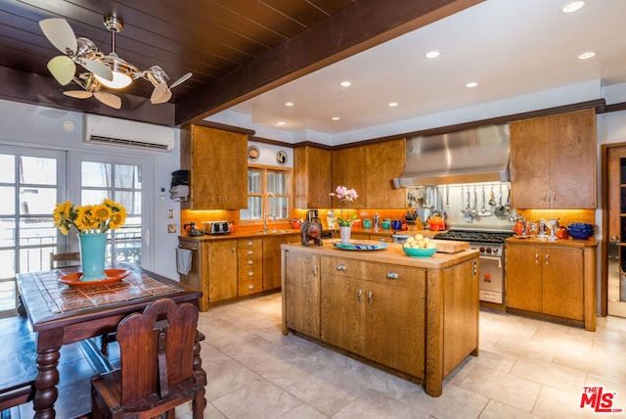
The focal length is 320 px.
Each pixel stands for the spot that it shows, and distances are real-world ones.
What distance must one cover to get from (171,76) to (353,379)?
338 cm

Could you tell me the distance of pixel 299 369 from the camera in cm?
270

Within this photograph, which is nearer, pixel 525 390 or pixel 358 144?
pixel 525 390

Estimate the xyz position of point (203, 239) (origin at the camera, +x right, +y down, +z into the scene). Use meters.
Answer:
(-1.43, 0.39, 4.25)

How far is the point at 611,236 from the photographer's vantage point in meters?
3.85

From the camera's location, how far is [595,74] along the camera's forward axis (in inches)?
140

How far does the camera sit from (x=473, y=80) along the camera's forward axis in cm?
367

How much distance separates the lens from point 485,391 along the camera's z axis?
2.36m

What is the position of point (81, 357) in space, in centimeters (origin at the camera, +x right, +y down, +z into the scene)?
(-157, 101, 220)

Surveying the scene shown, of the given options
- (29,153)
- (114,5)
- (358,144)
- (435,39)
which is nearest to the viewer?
(114,5)

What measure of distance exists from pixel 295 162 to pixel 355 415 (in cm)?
467

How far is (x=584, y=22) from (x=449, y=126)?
2.27m

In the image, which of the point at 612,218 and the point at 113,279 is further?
the point at 612,218

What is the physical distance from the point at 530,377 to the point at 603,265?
7.78 ft

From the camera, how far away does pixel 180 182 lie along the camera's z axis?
4391mm

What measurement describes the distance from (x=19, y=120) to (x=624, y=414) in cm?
573

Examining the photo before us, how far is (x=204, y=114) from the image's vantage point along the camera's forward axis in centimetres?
386

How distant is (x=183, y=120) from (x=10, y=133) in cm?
174

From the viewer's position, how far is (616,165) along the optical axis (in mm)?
3842

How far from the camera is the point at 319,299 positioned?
307 cm

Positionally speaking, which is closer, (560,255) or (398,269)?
(398,269)

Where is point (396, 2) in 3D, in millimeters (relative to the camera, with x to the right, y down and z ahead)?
(503, -1243, 1944)

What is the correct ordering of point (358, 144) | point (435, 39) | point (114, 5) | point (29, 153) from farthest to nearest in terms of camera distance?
point (358, 144)
point (29, 153)
point (435, 39)
point (114, 5)
